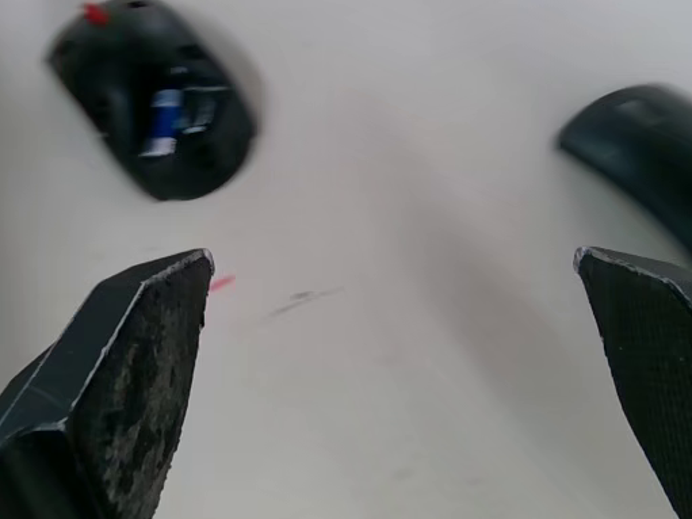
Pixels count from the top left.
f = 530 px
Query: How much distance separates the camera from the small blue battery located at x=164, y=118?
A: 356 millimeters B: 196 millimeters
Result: B
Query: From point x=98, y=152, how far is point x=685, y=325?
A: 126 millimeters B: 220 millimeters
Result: B
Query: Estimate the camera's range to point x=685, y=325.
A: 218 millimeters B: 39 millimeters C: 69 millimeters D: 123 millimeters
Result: C
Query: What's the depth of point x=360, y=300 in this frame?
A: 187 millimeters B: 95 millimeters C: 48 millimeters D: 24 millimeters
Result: A
